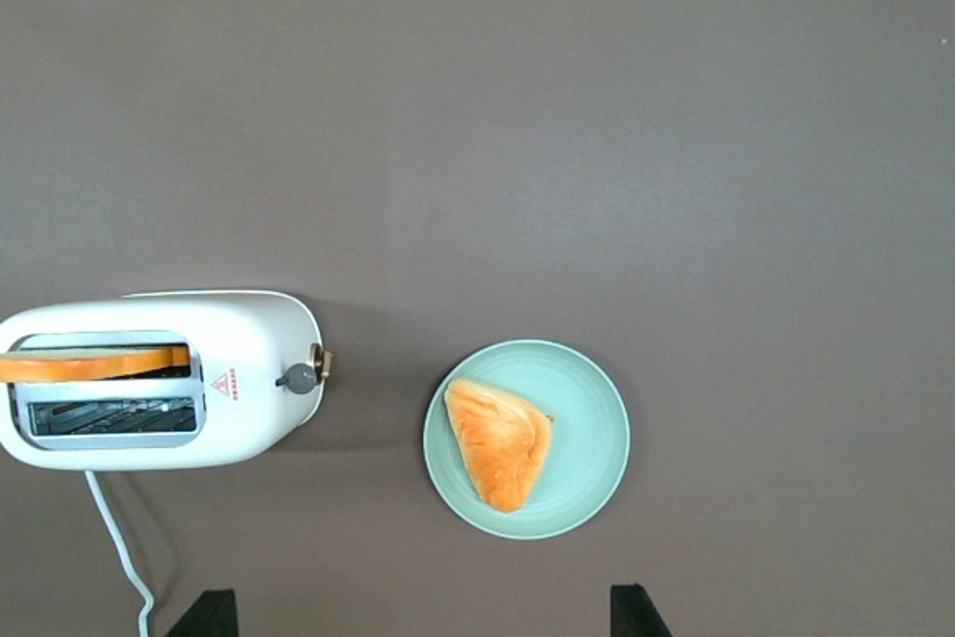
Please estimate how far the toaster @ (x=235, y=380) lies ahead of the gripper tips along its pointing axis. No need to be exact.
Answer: 0.31 meters.
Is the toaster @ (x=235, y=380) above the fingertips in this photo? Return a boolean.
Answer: True.
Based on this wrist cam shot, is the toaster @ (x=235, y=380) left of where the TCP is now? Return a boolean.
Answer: True
